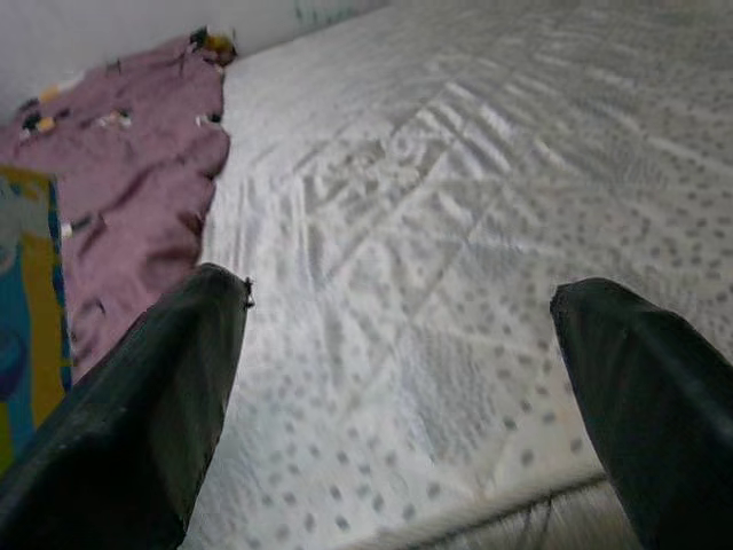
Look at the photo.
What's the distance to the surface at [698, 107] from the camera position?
46.3 centimeters
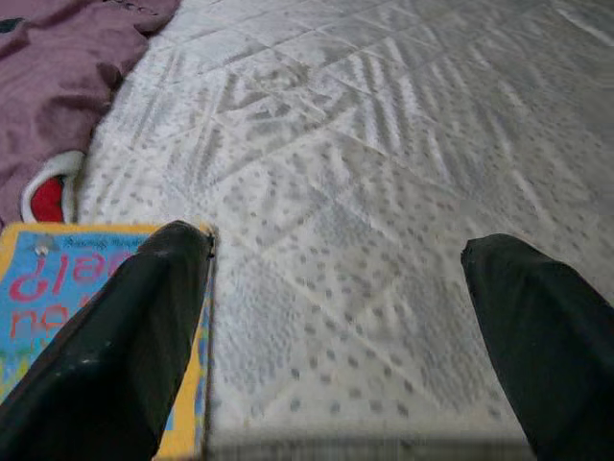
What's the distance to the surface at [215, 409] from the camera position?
26.0 centimeters
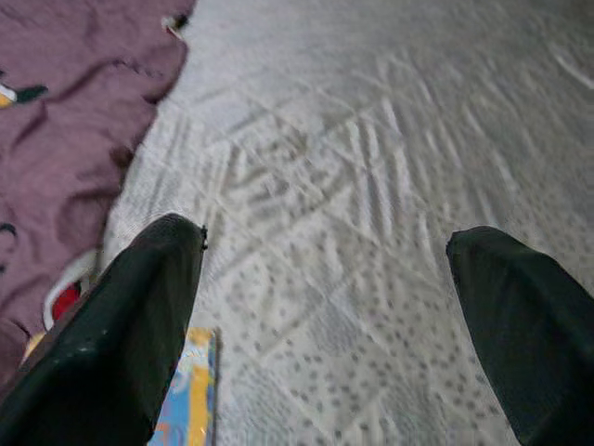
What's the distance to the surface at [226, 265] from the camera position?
42.4 centimeters
